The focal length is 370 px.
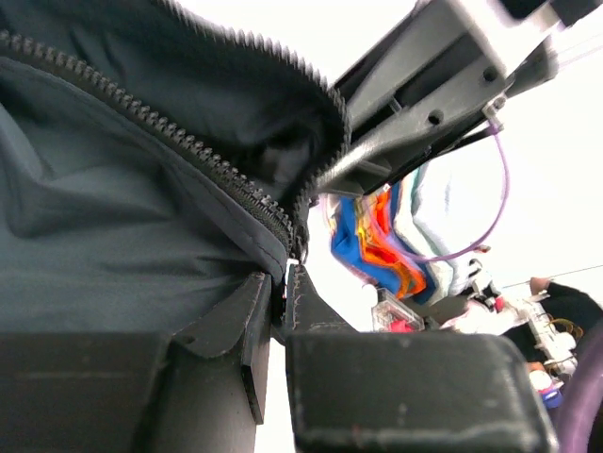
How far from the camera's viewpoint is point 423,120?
18.4 cm

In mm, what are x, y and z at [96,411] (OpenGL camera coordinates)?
(-16, -15, -30)

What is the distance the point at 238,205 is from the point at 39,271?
0.087 metres

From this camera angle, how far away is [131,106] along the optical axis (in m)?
0.135

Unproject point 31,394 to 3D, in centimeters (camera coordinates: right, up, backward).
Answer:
(-2.2, -1.4, -3.1)

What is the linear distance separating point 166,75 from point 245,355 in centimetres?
12.3

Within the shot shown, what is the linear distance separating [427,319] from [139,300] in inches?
40.06

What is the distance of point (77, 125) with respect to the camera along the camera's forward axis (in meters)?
0.146

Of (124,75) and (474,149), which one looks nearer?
(124,75)

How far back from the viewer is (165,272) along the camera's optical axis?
15.3 cm

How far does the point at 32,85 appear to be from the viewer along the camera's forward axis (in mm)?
138

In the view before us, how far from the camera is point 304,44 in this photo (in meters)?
0.651

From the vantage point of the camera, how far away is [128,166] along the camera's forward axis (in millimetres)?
154

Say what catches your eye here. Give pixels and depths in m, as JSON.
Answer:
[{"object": "zipper", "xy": [188, 156], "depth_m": 0.135}]

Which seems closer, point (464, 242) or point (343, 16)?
point (343, 16)

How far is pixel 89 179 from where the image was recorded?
14.8 cm

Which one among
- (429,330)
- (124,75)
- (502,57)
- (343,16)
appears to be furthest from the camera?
(429,330)

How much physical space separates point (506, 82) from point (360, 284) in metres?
0.696
